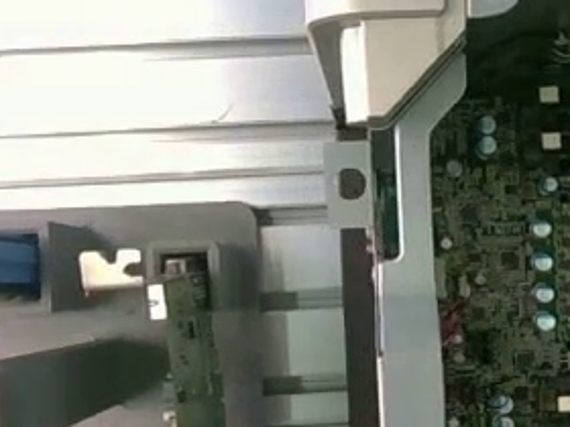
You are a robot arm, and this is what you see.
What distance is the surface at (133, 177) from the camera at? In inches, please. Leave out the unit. 15.5
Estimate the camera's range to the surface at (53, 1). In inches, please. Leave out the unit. 16.0
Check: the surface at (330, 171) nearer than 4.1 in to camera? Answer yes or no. No
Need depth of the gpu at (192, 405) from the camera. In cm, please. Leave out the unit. 31.1
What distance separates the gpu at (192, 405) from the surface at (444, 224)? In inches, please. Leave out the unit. 5.3
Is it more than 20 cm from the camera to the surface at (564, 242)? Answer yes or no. Yes
